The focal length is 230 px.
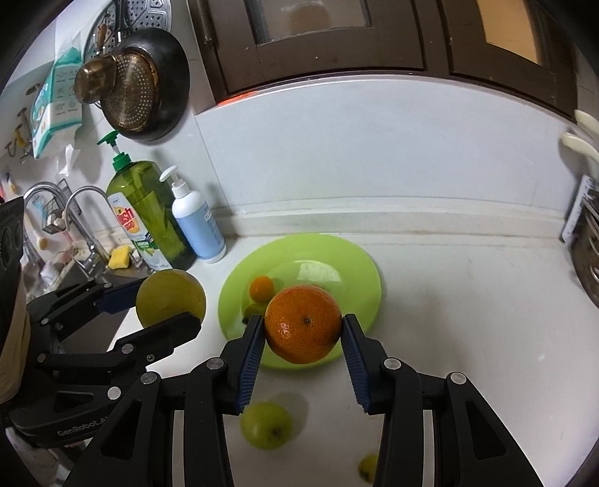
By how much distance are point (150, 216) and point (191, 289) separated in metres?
0.274

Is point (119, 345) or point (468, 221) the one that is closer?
point (119, 345)

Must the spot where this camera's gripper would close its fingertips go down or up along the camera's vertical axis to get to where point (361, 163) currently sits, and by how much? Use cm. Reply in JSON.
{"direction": "up", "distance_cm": 17.8}

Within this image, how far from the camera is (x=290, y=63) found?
0.273 m

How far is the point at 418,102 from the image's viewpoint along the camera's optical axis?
0.228 metres

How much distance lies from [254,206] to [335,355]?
29.9 centimetres

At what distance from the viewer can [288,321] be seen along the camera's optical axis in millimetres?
105

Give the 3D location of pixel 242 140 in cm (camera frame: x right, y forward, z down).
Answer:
(-9.7, 32.2, -18.5)

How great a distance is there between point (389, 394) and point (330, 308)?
54 millimetres

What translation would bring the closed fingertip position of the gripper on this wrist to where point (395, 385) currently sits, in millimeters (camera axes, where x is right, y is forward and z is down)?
(29, -67, 5)

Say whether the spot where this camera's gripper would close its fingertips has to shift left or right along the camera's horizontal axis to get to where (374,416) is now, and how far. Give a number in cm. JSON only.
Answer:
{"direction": "right", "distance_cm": 7.0}

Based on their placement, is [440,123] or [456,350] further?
[440,123]

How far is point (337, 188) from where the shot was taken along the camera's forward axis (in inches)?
14.05

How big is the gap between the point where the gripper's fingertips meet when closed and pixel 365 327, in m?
0.137

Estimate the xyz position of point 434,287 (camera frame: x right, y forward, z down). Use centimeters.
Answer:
(18.1, 28.0, 4.0)

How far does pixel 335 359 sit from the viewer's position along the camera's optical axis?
0.241 meters

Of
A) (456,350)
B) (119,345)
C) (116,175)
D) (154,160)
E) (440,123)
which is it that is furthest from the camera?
(154,160)

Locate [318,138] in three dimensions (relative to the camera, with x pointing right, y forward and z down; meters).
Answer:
(0.022, 0.302, -0.173)

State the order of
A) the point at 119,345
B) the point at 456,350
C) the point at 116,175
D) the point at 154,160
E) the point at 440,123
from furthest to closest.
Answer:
1. the point at 154,160
2. the point at 116,175
3. the point at 440,123
4. the point at 456,350
5. the point at 119,345

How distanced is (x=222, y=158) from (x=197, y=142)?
0.185ft

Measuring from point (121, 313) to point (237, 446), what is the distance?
0.373 metres

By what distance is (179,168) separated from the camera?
37.3 cm

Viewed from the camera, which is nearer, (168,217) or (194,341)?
(194,341)

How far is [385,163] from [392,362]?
0.308 meters

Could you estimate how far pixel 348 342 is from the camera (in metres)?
0.098

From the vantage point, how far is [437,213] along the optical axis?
12.86 inches

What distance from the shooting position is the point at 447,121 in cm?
23.4
